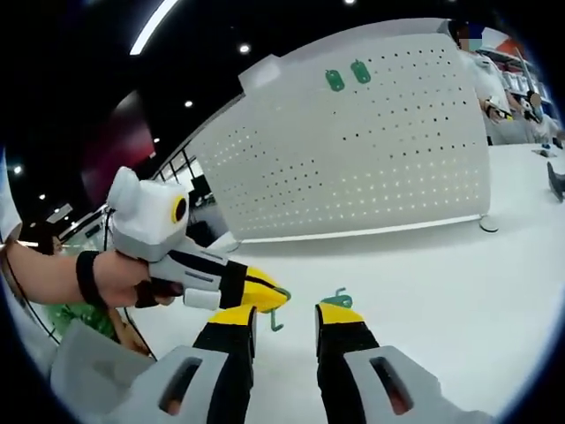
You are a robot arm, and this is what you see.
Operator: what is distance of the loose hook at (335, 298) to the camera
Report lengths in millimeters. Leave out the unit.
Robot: 228
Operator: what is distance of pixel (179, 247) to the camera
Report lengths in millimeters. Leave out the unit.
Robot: 169
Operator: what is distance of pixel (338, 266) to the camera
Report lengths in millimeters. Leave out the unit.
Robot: 321
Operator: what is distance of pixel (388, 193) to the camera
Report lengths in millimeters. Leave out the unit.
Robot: 316
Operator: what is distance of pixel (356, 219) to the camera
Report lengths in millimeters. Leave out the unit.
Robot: 376
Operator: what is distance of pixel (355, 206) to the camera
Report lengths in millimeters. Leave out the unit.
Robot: 363
